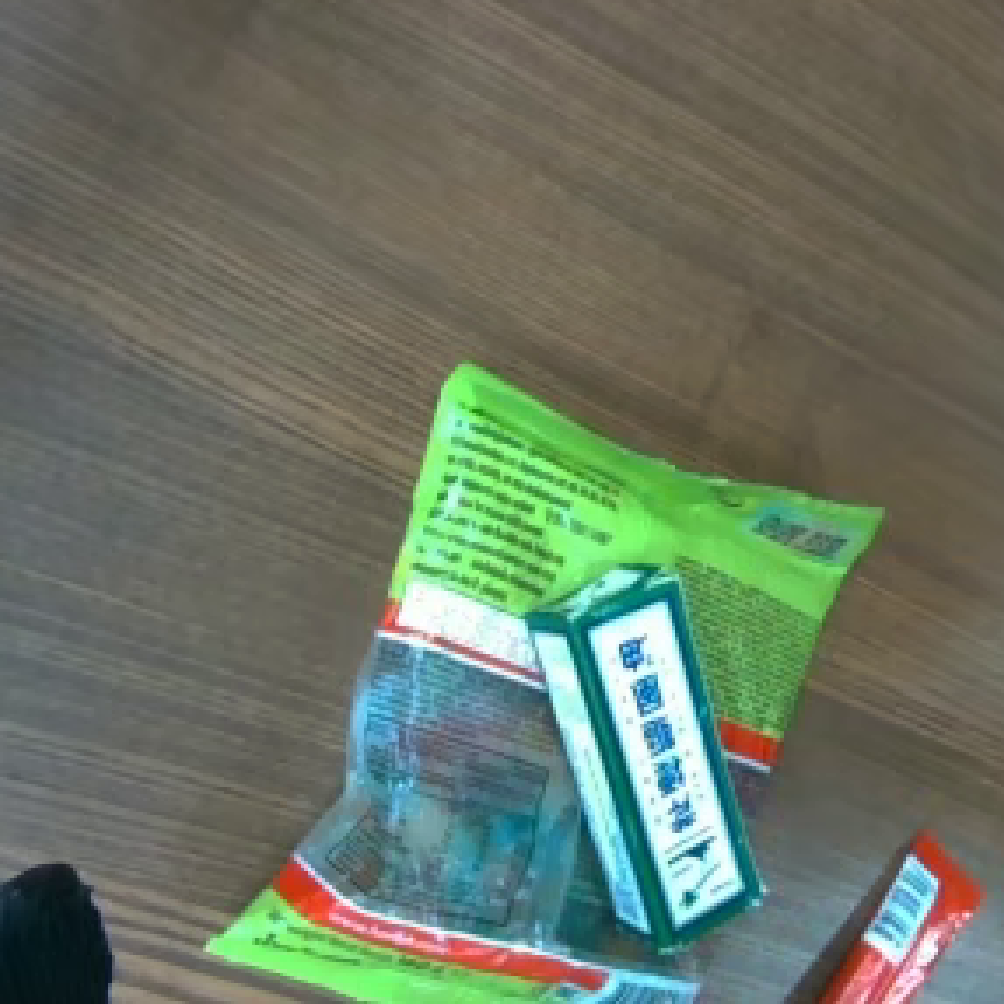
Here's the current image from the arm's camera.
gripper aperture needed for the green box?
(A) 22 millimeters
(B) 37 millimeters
B
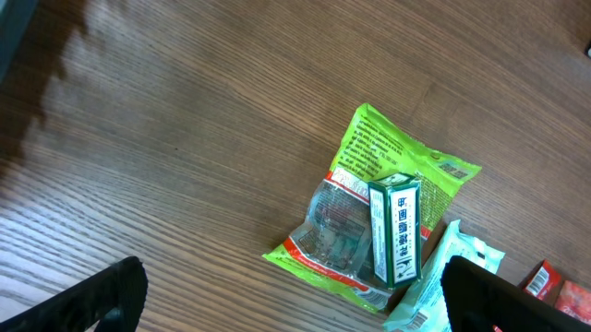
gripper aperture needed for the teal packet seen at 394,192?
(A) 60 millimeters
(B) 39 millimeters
B
